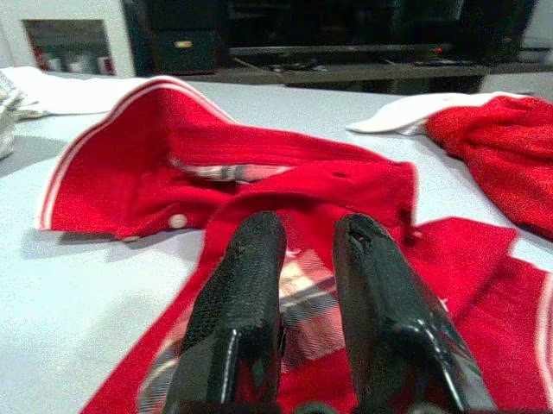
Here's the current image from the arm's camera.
Operator: Which is the more distant of the spot at pixel column 352, row 122 and the spot at pixel column 378, row 215?
Robot: The spot at pixel column 352, row 122
Operator: Which is the more distant of the spot at pixel column 54, row 385 and the spot at pixel column 160, row 142?
Robot: The spot at pixel column 160, row 142
Operator: Which is the more distant of the spot at pixel column 253, row 145 and the spot at pixel column 164, row 306?
Robot: The spot at pixel column 253, row 145
Operator: Given 31 mm, is the spot at pixel column 461, row 348 nearer the camera than that? Write 1 for yes and 0 for no.
Robot: 0
Operator: How much is the distance from the spot at pixel column 160, row 142 to the spot at pixel column 253, row 145, in millimetres?
Robot: 96 mm
